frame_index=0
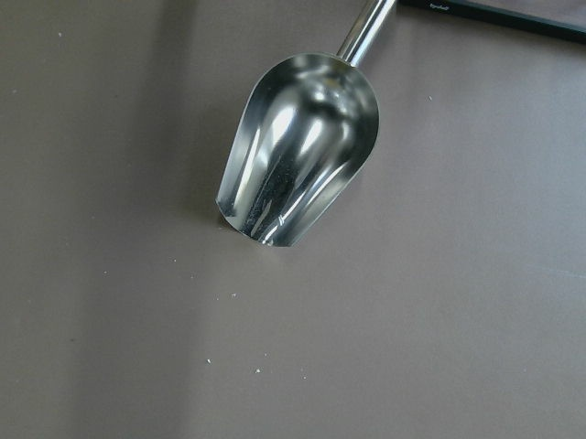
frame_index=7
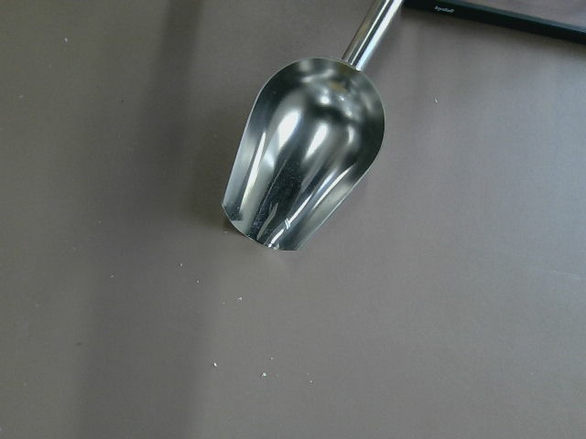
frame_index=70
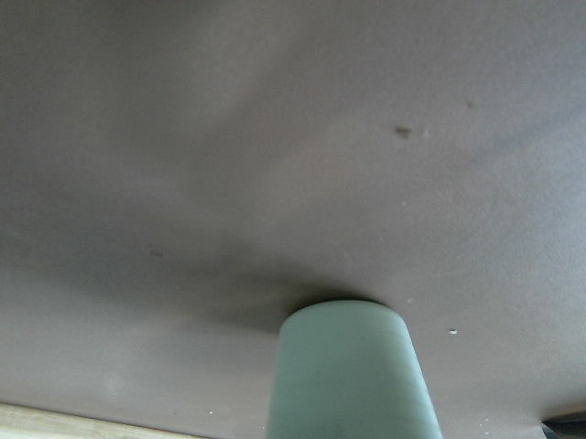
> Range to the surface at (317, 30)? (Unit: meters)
0.086 m
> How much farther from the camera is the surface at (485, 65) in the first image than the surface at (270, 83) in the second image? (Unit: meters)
0.054 m
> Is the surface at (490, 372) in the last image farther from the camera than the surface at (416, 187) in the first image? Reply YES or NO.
NO
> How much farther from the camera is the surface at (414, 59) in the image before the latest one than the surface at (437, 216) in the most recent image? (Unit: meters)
0.214 m
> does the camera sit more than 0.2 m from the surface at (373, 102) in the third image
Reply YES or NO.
NO
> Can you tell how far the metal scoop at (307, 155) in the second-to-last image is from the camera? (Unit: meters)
0.320 m
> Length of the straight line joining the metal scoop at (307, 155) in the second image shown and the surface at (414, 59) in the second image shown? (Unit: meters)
0.126 m
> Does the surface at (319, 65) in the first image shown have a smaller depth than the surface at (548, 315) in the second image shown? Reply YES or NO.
YES
